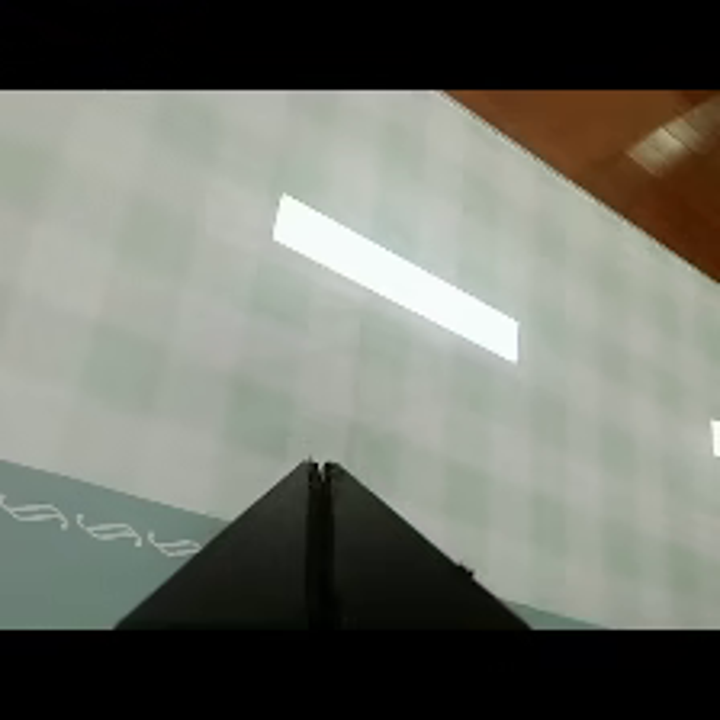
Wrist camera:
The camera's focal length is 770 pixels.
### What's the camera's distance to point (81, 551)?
34.4 cm

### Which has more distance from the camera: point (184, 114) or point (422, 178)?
Point (422, 178)

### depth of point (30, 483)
34.0 cm

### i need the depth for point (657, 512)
61.6 cm

